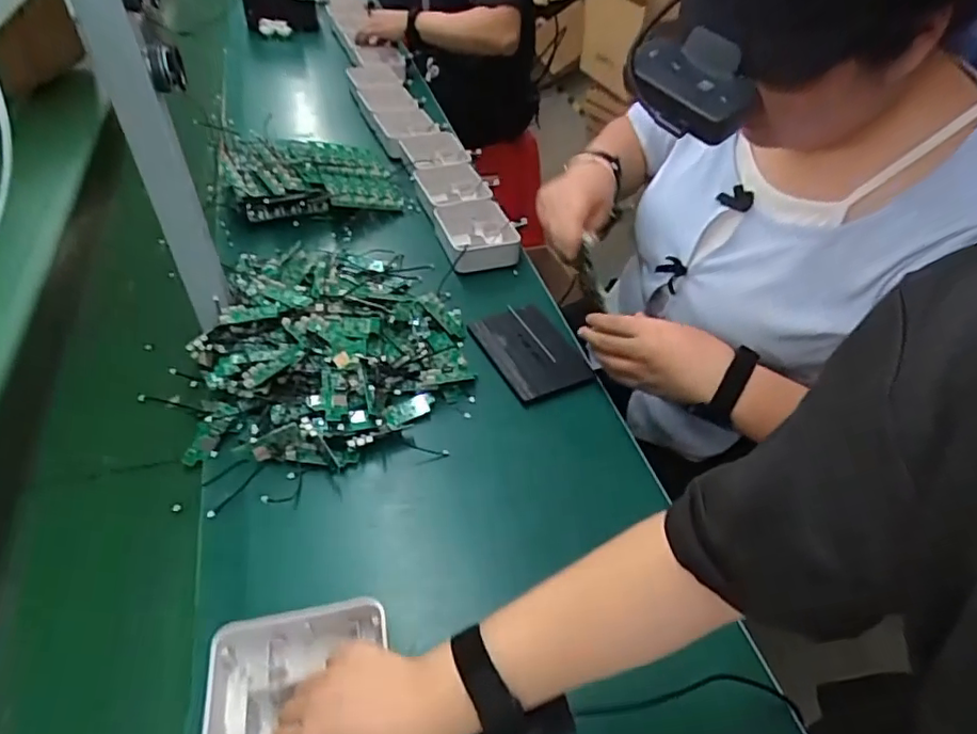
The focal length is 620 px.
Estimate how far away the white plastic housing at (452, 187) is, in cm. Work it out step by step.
Edges: (417, 193), (486, 182)
Physical size: about 11.3 cm
Apparent size = sqrt((486 - 417)^2 + (193 - 182)^2) = 70 px
Distance = focal length * physical size / apparent size = 620 * 11.3 / 70 = 100.1 cm
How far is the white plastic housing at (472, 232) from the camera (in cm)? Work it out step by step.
Edges: (440, 243), (516, 230)
Physical size: about 11.3 cm
Apparent size = sqrt((516 - 440)^2 + (243 - 230)^2) = 77 px
Distance = focal length * physical size / apparent size = 620 * 11.3 / 77 = 91.0 cm
